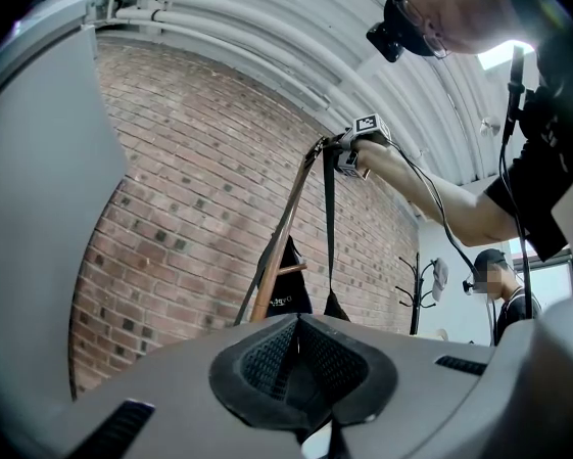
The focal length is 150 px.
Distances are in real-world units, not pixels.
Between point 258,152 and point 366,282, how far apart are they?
1042 mm

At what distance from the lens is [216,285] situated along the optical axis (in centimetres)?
54.0

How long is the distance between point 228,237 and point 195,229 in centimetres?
13.1

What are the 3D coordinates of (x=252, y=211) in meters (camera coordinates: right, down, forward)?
(-0.150, -0.083, 0.681)

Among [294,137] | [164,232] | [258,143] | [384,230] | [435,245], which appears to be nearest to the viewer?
[164,232]

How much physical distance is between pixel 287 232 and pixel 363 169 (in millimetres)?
255

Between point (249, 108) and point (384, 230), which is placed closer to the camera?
point (249, 108)

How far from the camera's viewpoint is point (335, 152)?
0.412 m

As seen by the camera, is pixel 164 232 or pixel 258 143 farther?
pixel 258 143

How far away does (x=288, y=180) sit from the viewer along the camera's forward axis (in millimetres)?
813

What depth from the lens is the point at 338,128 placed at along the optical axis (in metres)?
1.098

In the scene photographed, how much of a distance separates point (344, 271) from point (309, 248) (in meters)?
0.282

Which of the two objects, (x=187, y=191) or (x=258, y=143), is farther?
(x=258, y=143)

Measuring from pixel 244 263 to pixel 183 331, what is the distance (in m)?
0.356

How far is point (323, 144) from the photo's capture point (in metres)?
0.434

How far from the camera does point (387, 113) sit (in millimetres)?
822

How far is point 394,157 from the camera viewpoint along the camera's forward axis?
29.3cm

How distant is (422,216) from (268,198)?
1.974 metres

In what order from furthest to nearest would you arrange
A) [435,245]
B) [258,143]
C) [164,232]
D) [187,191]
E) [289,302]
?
[435,245]
[258,143]
[187,191]
[164,232]
[289,302]

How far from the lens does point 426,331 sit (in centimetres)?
106.4

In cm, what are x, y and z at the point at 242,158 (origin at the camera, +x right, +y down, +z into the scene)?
(-21.4, -34.3, 71.0)

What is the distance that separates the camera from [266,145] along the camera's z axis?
2.602 ft

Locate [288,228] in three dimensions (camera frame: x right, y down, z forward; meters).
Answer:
(0.005, -0.003, 0.392)
